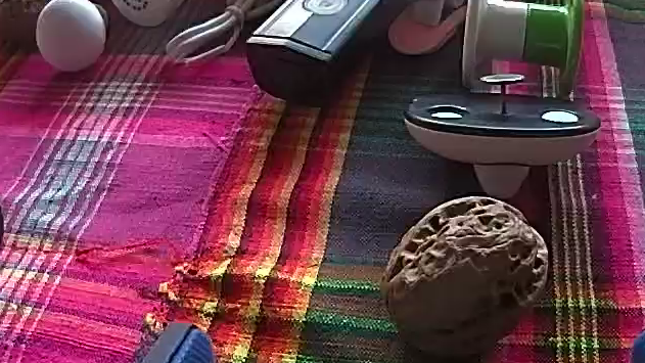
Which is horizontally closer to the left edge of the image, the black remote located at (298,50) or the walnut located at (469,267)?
the black remote
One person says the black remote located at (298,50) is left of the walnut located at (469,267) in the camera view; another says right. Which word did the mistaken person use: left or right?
right
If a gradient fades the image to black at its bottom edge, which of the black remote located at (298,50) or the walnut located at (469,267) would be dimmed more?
the walnut
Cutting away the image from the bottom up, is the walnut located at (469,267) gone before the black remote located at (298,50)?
yes
